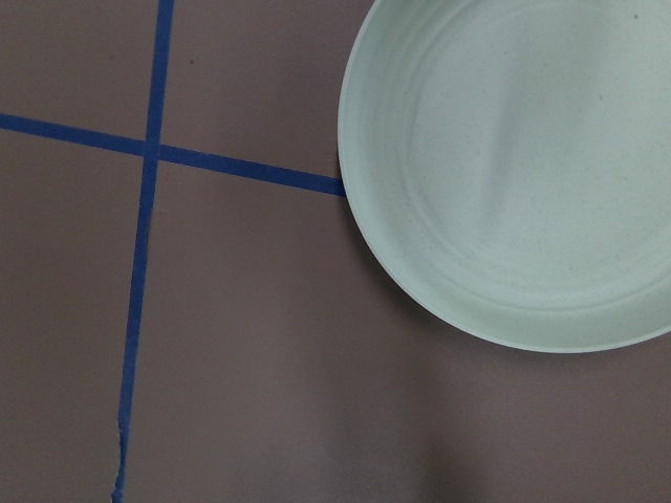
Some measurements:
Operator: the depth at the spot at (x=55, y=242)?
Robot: about 0.334 m
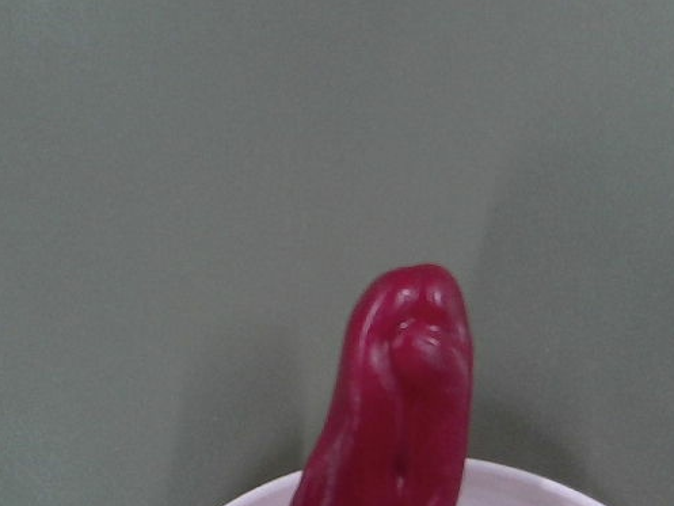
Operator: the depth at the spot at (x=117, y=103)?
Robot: about 0.199 m
